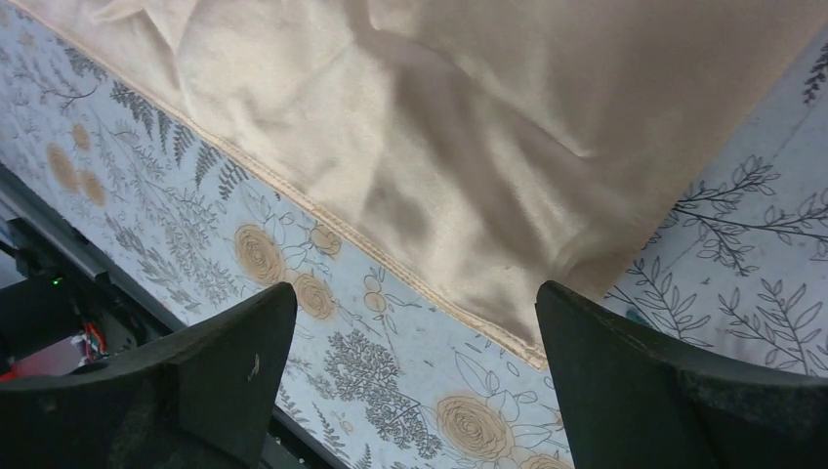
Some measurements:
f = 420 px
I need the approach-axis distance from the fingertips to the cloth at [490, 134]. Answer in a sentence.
Counting only the direction the gripper points, the cloth at [490, 134] is ahead of the jaw tips by 4.0 cm.
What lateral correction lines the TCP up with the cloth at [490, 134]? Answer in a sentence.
The sideways correction needed to align the end effector with the cloth at [490, 134] is 2.6 cm to the right.
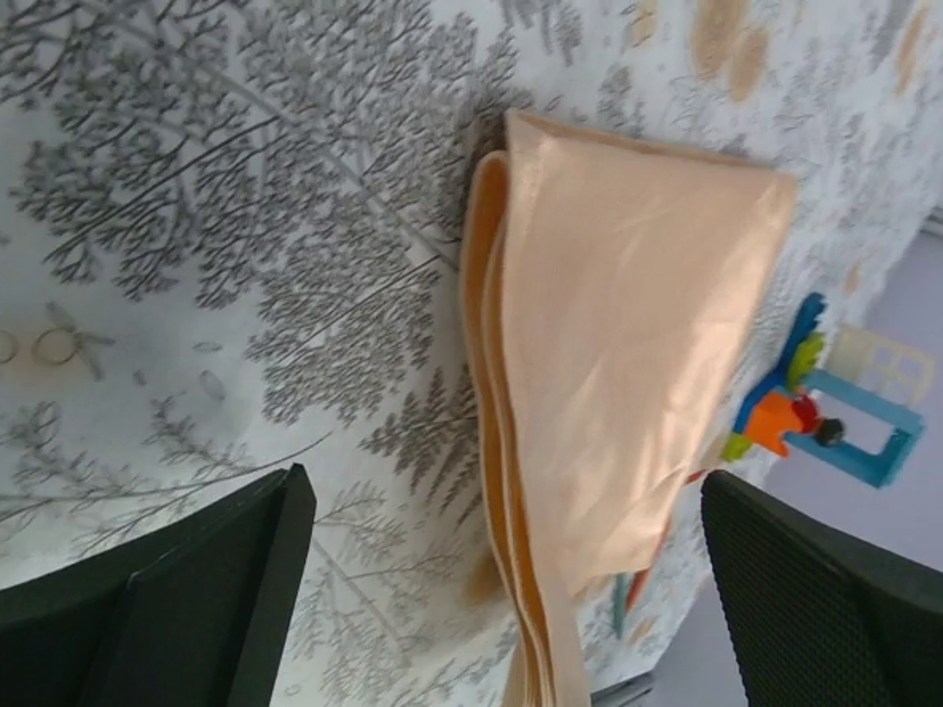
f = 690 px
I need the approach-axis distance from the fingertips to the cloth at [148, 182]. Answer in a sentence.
Counting only the direction the gripper points, the cloth at [148, 182] is ahead of the jaw tips by 1.9 cm.
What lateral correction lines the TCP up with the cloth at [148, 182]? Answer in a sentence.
The sideways correction needed to align the end effector with the cloth at [148, 182] is 5.9 cm to the left.
